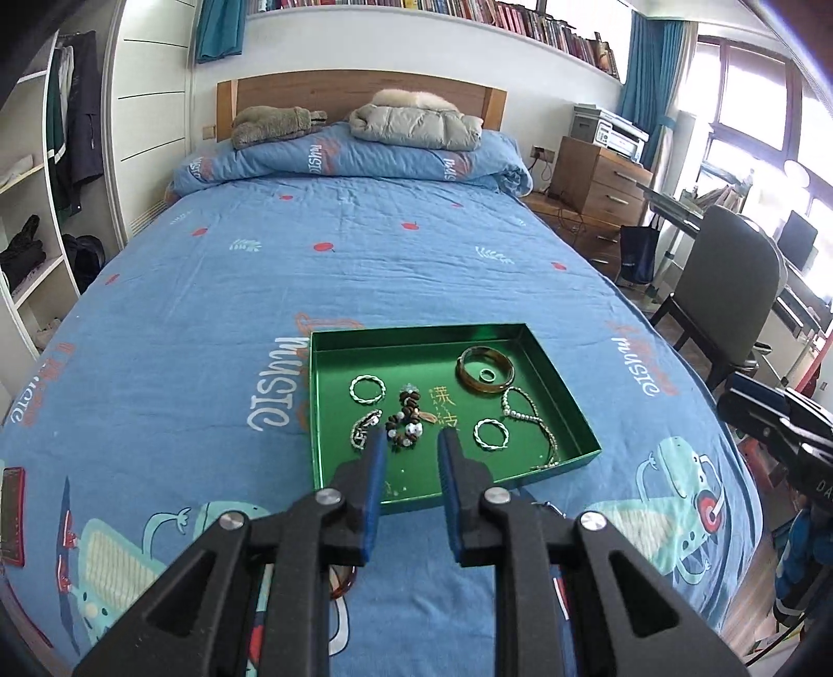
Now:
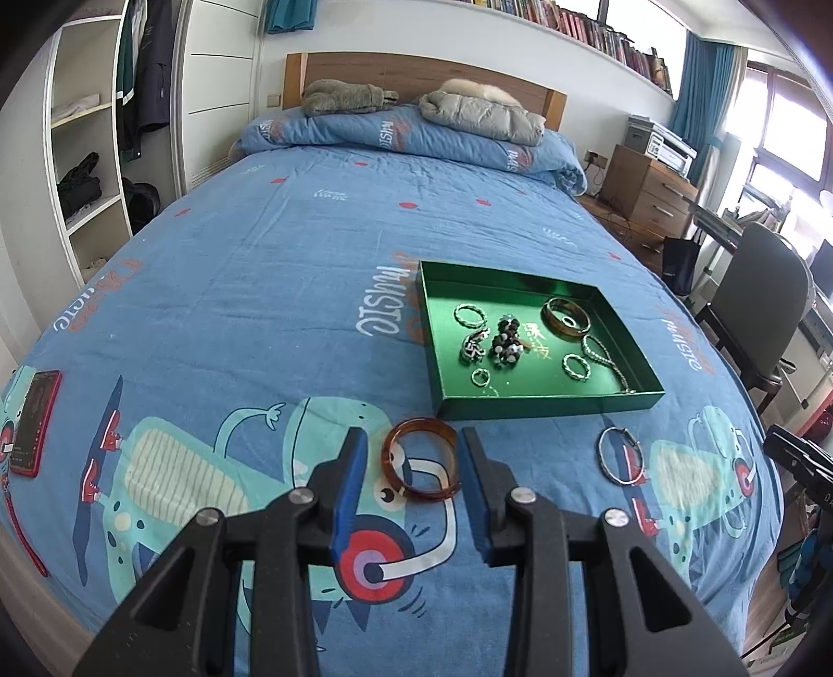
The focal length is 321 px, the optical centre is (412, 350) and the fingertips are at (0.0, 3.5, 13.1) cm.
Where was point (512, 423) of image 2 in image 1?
[407, 517]
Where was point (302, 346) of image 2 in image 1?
[199, 447]
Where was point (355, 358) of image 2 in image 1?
[245, 459]
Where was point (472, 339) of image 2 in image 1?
[361, 426]
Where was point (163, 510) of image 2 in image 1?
[117, 601]
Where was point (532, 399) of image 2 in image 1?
[424, 498]
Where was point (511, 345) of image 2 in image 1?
[408, 424]
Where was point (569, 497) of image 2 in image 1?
[471, 590]
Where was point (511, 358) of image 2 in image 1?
[406, 442]
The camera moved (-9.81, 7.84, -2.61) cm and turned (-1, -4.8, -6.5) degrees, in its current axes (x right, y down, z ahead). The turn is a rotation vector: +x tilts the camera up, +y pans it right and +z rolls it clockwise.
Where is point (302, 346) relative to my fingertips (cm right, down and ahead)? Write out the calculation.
Same point in image 1: (199, 447)
Lens distortion: too large to triangulate
Estimated depth ≈ 32.5 cm
Right of the camera ≈ -11.6 cm
Down from the camera ≈ -0.5 cm
Offset = (right, down, depth) − fingertips = (-11.6, -0.5, 32.5) − (0.0, 3.5, 13.1) = (-11.6, -4.0, 19.4) cm
Between the fingers? no
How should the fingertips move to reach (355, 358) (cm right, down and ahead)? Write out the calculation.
Same point in image 1: (245, 459)
Lens distortion: too large to triangulate
Estimated depth ≈ 32.3 cm
Right of the camera = (x − centre x) × depth / focal length = (355 − 412) × 32.3 / 321 = -5.7 cm
Down from the camera = (y − centre y) × depth / focal length = (358 − 350) × 32.3 / 321 = 0.8 cm
Offset = (right, down, depth) − fingertips = (-5.7, 0.8, 32.3) − (0.0, 3.5, 13.1) = (-5.7, -2.7, 19.2) cm
Between the fingers? no
